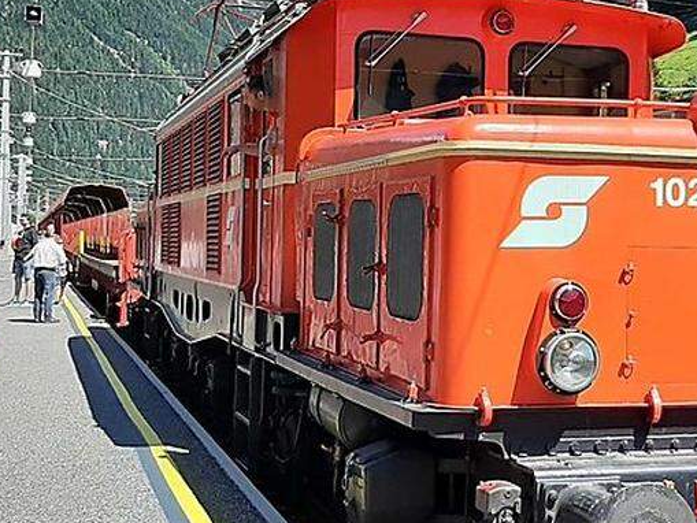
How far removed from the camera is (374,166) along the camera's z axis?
246 inches

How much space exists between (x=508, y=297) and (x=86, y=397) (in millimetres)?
8827

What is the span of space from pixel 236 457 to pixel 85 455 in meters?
1.15

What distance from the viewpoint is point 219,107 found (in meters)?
10.4

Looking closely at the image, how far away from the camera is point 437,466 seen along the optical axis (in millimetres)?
5966

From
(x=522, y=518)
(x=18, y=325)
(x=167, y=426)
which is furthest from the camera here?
(x=18, y=325)

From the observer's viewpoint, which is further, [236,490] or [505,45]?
[236,490]

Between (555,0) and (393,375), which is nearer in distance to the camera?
(393,375)

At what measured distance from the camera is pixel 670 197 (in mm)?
5456

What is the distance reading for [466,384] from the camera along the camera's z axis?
5358 mm

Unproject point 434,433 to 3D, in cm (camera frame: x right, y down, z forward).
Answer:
(36, 71, 529)

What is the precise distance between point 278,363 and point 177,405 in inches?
206

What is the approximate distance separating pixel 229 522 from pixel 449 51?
3.11m

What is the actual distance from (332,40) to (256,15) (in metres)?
3.47

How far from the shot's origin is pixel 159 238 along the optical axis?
14.6m

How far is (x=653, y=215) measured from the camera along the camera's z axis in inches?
214

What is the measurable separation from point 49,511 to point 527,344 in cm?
405

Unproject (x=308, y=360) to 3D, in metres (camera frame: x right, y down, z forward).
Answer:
(-0.22, 0.56, 7.33)

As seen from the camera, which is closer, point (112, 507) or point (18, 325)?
point (112, 507)

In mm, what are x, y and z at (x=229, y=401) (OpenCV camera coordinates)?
(-1012, 1204, 11144)

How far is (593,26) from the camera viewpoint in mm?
7450

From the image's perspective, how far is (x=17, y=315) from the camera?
980 inches

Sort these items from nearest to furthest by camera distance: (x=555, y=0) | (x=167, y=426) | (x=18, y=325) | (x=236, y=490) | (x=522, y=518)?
(x=522, y=518), (x=555, y=0), (x=236, y=490), (x=167, y=426), (x=18, y=325)
